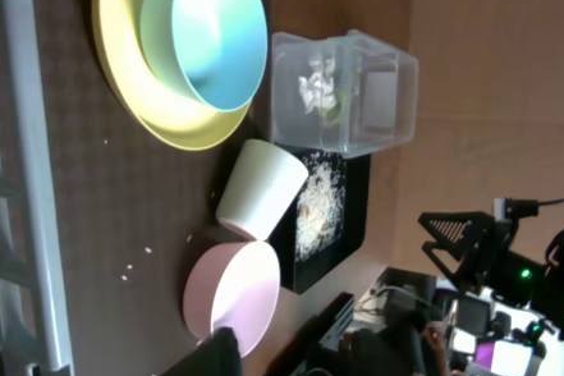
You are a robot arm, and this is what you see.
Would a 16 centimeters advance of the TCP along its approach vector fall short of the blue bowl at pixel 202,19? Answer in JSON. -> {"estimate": true}
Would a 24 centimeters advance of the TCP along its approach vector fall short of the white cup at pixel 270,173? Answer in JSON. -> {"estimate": true}
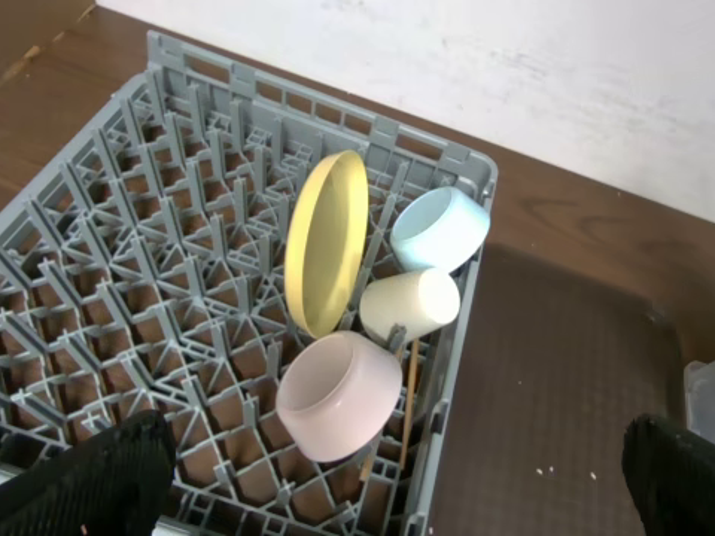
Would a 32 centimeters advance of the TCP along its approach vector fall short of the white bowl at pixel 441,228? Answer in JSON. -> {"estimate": true}
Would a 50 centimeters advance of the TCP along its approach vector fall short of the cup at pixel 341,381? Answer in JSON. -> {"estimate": false}
